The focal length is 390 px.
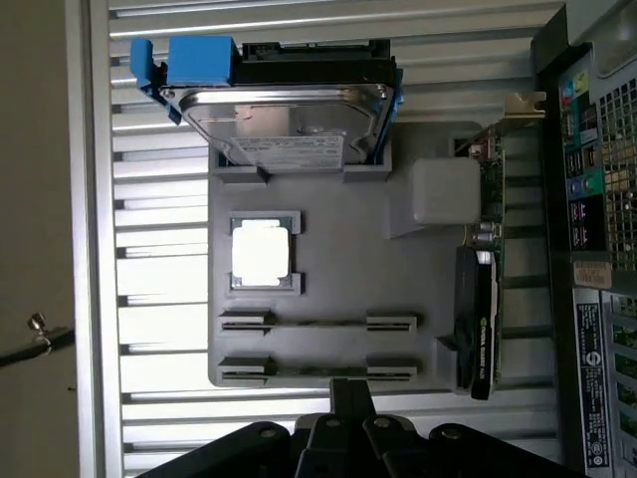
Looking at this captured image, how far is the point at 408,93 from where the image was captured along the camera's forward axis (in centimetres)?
31.7

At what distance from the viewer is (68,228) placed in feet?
4.152

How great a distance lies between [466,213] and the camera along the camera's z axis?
0.167 meters

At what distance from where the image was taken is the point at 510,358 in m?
0.307

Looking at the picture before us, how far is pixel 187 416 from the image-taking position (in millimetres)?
317

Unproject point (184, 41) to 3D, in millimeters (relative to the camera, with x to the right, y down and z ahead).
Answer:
(-54, -83, 159)

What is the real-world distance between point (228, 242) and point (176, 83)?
0.543 feet

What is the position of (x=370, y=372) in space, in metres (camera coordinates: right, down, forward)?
(0.039, 0.094, 0.285)

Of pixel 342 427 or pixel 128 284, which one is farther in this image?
pixel 128 284

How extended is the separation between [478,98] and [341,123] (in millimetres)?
179

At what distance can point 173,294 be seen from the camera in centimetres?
32.1

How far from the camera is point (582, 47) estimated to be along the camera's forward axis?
0.839ft

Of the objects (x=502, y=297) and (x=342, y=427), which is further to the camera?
(x=502, y=297)

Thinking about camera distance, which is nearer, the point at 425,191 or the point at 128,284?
the point at 425,191

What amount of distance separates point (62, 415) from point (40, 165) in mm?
821

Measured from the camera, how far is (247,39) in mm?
324

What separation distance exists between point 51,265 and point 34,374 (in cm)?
36.5

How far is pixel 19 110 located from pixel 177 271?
1.404 m

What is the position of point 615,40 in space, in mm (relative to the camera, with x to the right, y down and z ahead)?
(187, -128, 244)

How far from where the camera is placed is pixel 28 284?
1.268m

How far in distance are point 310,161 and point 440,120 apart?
0.395ft

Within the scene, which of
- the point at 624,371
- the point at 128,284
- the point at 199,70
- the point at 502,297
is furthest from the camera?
the point at 128,284

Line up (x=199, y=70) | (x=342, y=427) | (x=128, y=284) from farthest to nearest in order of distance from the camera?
(x=128, y=284) → (x=199, y=70) → (x=342, y=427)
